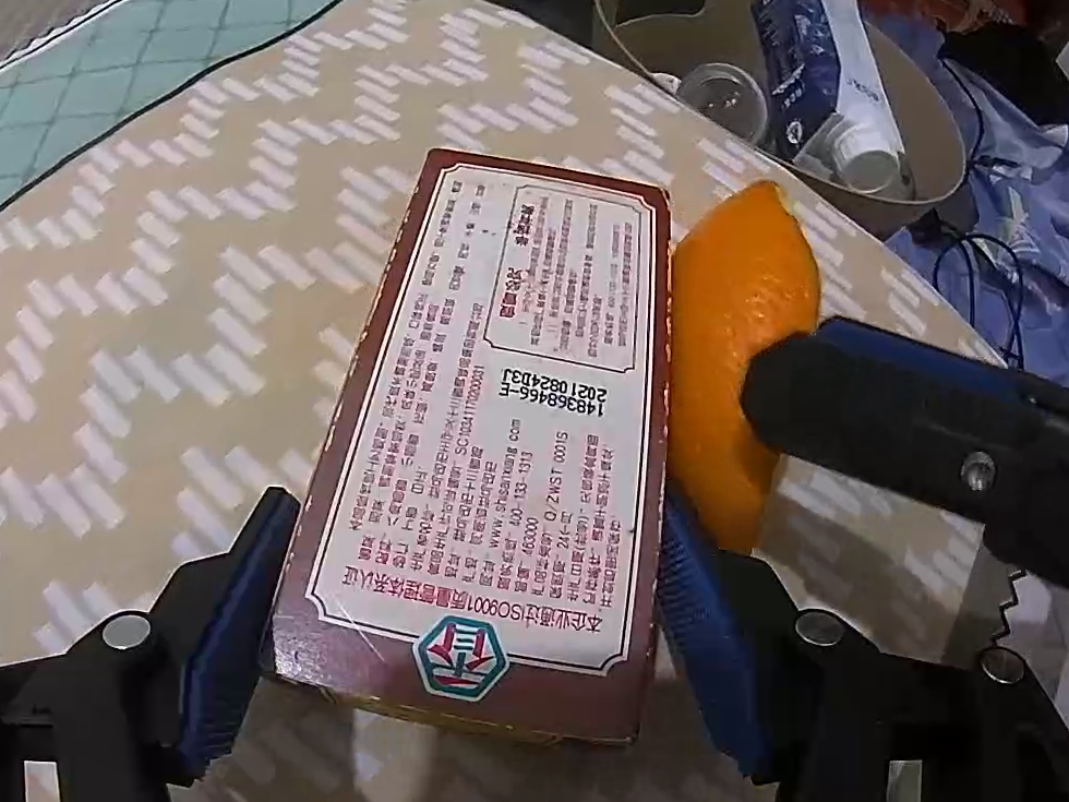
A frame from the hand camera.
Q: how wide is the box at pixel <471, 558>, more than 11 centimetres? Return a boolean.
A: false
